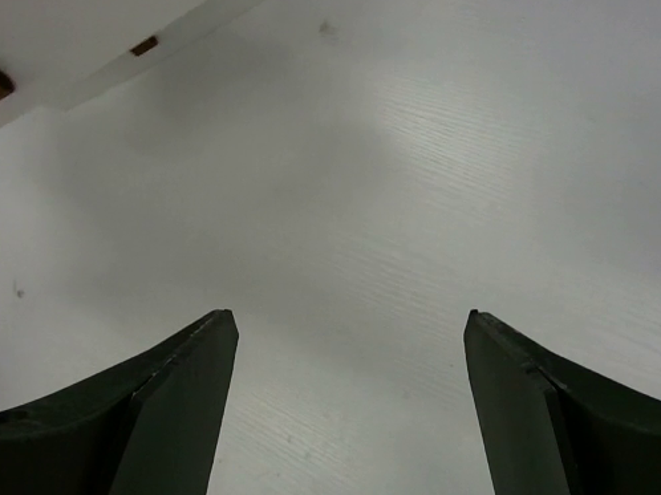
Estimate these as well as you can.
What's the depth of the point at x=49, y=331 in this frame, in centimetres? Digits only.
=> 46.4
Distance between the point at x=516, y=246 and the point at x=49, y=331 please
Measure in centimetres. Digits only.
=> 39.6
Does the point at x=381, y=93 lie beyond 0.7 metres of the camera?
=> No
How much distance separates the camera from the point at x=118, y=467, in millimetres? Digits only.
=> 79
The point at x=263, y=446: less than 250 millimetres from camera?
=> No
